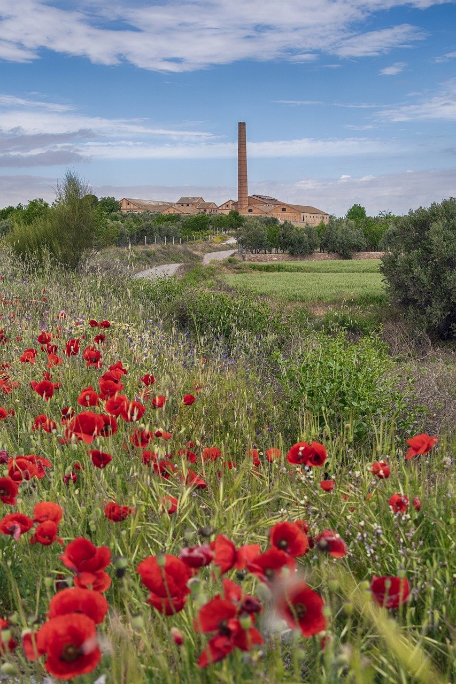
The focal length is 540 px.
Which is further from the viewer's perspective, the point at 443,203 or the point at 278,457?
the point at 443,203

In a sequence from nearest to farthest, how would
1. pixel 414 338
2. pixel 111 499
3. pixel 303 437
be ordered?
pixel 111 499 → pixel 303 437 → pixel 414 338

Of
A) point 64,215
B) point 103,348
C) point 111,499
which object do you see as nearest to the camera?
point 111,499

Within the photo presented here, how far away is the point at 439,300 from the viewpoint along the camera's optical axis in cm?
1196

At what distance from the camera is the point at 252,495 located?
8.15ft

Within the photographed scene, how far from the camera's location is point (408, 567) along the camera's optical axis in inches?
73.7

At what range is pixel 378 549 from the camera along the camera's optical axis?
2.02 m

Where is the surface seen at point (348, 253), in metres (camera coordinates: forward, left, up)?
(46.72, -10.43, 7.64)

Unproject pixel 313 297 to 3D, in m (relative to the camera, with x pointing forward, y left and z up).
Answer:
(16.02, -2.53, 1.31)

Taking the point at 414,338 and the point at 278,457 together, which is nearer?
the point at 278,457

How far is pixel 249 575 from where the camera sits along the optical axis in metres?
1.39

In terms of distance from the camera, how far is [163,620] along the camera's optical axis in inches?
56.6

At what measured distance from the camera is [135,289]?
494 inches

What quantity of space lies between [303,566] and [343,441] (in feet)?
2.89

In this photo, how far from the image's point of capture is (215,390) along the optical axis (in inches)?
182

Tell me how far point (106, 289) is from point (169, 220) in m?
69.4

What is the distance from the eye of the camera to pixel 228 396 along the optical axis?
14.8ft

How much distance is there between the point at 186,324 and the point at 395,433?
6764mm

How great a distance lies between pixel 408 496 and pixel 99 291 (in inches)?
399

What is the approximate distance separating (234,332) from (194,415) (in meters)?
4.15

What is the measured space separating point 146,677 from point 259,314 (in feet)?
29.5

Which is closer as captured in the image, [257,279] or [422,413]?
[422,413]

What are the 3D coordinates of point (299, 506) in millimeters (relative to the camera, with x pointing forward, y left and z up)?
(2344, -308, -714)
